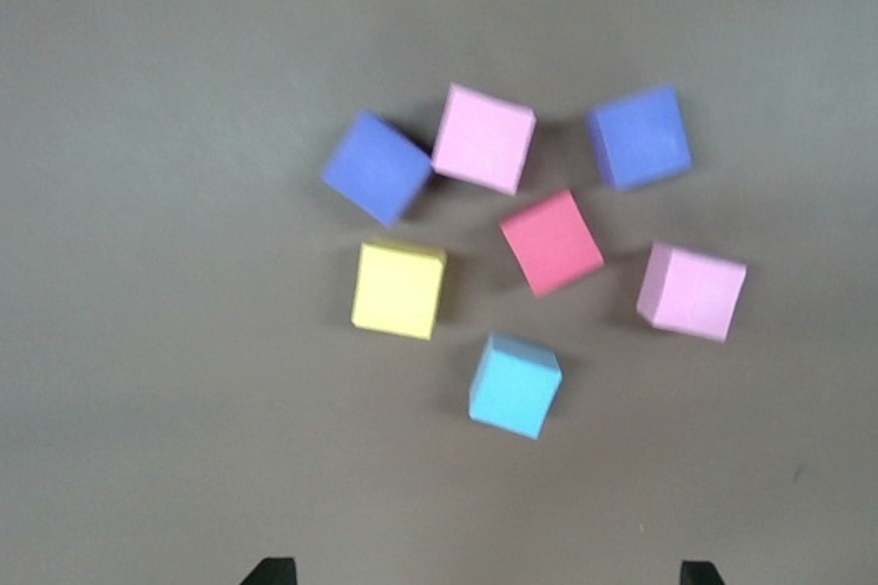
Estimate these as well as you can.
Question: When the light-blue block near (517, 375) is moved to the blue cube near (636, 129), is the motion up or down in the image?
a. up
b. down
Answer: a

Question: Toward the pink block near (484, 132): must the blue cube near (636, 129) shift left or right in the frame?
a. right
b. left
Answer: b

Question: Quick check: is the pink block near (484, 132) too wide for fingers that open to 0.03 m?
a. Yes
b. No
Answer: a

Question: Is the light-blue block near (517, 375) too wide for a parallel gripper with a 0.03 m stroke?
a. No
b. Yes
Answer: b

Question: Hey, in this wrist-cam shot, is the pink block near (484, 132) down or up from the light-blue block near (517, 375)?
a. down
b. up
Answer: b

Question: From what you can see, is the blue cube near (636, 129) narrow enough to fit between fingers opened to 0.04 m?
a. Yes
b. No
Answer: b

